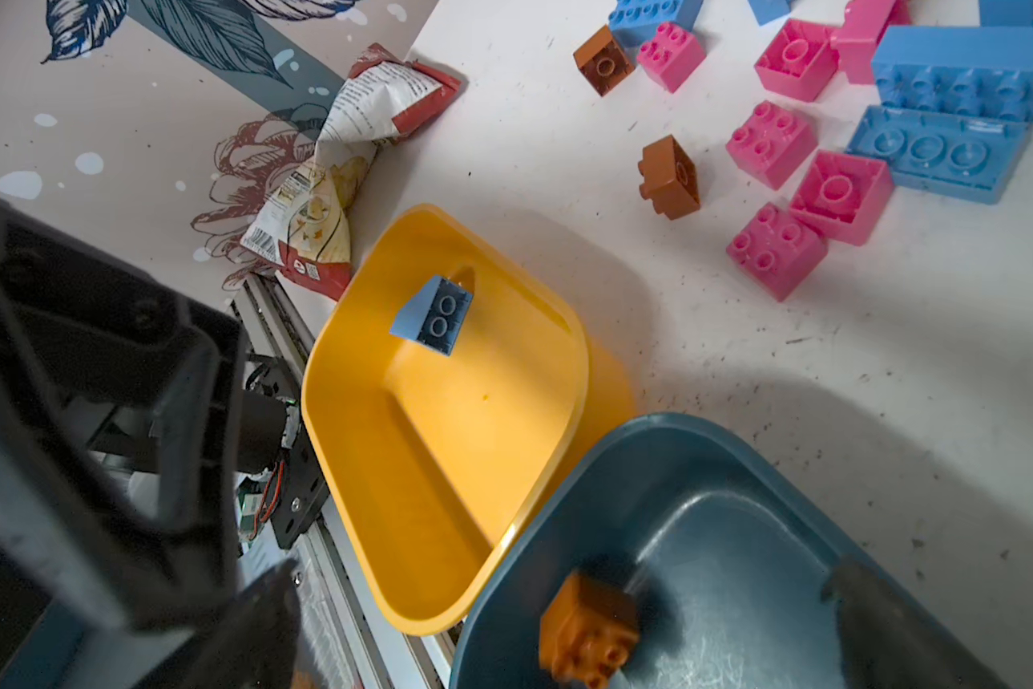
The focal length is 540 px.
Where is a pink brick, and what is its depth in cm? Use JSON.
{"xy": [776, 252], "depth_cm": 25.5}
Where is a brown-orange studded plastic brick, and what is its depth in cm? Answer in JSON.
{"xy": [590, 636], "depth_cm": 22.2}
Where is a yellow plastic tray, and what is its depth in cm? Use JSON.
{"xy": [451, 442], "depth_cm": 36.5}
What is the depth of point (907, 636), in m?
0.074
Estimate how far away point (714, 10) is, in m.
0.372
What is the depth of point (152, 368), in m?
0.112
